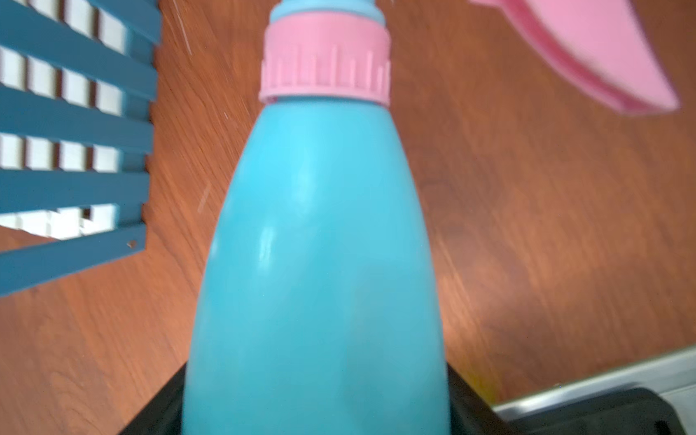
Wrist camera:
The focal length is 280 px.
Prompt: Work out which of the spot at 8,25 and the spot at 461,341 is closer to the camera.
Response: the spot at 8,25

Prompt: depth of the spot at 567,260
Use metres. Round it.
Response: The spot at 567,260 sits about 0.19 m away.

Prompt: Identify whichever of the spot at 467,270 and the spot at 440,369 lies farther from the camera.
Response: The spot at 467,270 sits farther back.

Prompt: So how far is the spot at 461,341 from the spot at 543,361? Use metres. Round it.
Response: Just about 0.05 m.

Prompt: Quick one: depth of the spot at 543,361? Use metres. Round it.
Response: Depth: 0.19 m.

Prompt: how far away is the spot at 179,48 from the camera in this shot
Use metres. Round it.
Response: I'd say 0.19 m.

